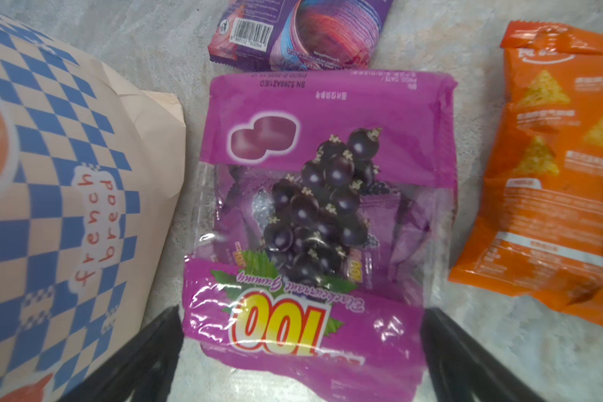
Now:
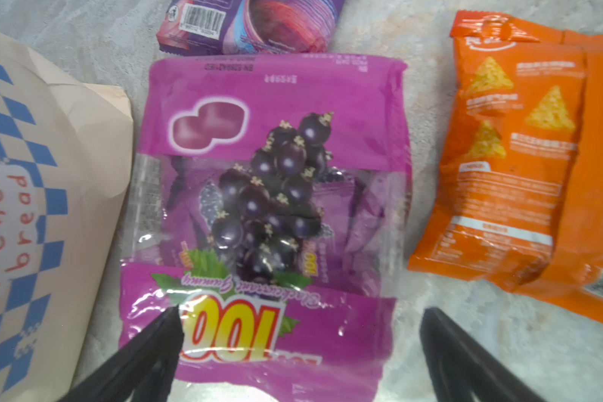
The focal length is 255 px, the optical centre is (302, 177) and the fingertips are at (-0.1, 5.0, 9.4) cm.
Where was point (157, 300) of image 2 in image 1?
[215, 293]
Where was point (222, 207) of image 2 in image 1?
[273, 213]
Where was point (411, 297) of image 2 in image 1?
[449, 307]
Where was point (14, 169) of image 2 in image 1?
[103, 174]
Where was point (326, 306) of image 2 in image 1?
[370, 311]
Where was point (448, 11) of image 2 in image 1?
[498, 19]
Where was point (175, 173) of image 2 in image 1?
[232, 180]
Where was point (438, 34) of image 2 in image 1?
[487, 43]
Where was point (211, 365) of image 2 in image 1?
[258, 355]
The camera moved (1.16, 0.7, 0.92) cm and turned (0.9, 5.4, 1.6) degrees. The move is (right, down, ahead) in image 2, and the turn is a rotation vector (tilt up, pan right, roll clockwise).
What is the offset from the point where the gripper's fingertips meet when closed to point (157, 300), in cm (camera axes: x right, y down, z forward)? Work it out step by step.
Same point in image 1: (215, 293)
Lens distortion: small
With the camera's turn undone = (215, 293) rotated by (-0.9, -5.4, -1.6) degrees = (190, 305)
Shift in x = 190 - 157 = 33 px
Pixels from centre = 190 - 302 = -112 px
Depth = (focal length · move right - pixels from centre · move ahead) / shift = (255 · 1.16 - (-112) · 0.92) / 33 = (295.8 - (-103.04)) / 33 = 398.84 / 33 = 12.1 cm
Right of the camera ≈ -6.9 cm
Down from the camera ≈ 5.5 cm
Offset = (right, down, depth) - fingertips = (-6.9, 5.5, 12.1) - (-0.1, 5.0, 9.4) = (-6.8, 0.5, 2.7) cm
Would closing now pinch that exact spot? no
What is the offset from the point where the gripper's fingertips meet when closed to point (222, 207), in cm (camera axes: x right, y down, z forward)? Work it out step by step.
Same point in image 1: (273, 213)
Lens distortion: small
With the camera's turn undone = (273, 213) rotated by (-0.9, -5.4, -1.6) degrees = (249, 219)
Shift in x = 249 - 222 = 27 px
Pixels from centre = 249 - 302 = -53 px
Depth = (focal length · move right - pixels from centre · move ahead) / shift = (255 · 1.16 - (-53) · 0.92) / 27 = (295.8 - (-48.76)) / 27 = 344.56 / 27 = 12.8 cm
Right of the camera = (x - centre x) · depth / focal length = (222 - 302) · 12.8 / 255 = -4.0 cm
Down from the camera = (y - centre y) · depth / focal length = (207 - 177) · 12.8 / 255 = 1.5 cm
Offset = (right, down, depth) - fingertips = (-4.0, 1.5, 12.8) - (-0.1, 5.0, 9.4) = (-3.9, -3.5, 3.4) cm
Would closing now pinch that exact spot? no
